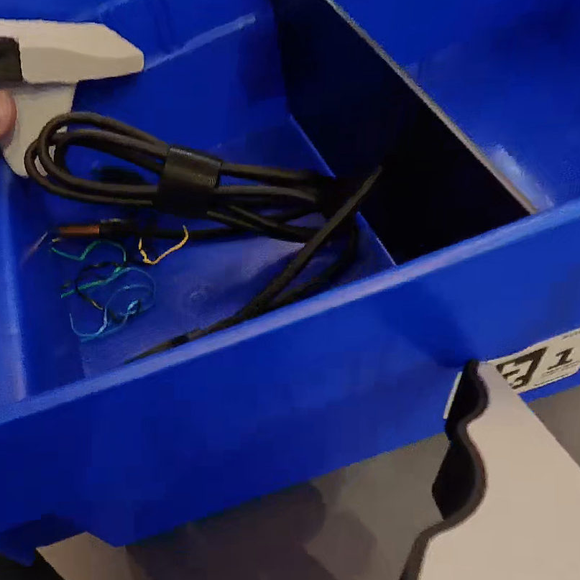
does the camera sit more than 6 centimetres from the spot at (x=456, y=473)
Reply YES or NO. YES.
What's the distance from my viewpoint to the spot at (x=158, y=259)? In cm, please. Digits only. 25.8
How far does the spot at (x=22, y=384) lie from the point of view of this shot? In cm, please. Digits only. 15.6
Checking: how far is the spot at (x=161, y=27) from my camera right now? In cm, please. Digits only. 26.3
